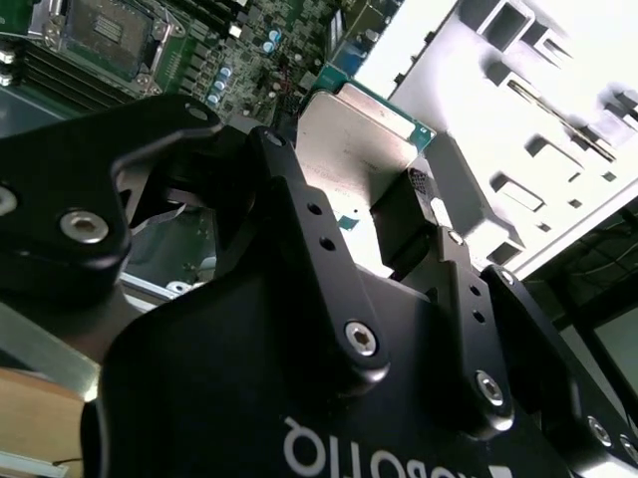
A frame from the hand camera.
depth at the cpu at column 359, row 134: 6 inches
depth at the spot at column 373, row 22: 8 inches
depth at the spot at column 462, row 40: 12 inches
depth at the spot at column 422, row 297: 4 inches
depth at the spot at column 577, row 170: 15 inches
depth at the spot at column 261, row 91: 13 inches
